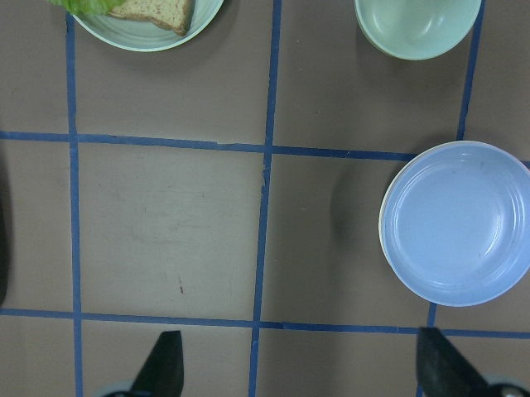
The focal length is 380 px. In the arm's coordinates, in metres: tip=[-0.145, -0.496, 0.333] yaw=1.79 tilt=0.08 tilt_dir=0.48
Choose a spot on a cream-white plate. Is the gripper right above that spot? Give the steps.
Cream-white plate: pixel (127, 35)
Where the gripper would land: (271, 196)
Error right in the image ≈ -0.168 m
Error up in the image ≈ 0.198 m
Image right, in the arm's axes = (cos(yaw), sin(yaw)) = (cos(1.79), sin(1.79)) = (-0.217, 0.976)
Image up, in the arm's axes = (-sin(yaw), cos(yaw)) = (-0.976, -0.217)
Move = error right · image right + error up · image up = -0.168 · (-0.217, 0.976) + 0.198 · (-0.976, -0.217) = (-0.157, -0.207) m
Goal = tip + move = (-0.145, -0.496) + (-0.157, -0.207) = (-0.302, -0.703) m
Length of the move = √((-0.157)² + (-0.207)²) = 0.260 m
Lined up (within 0.02 m)? 0.260 ≥ 0.02, so no
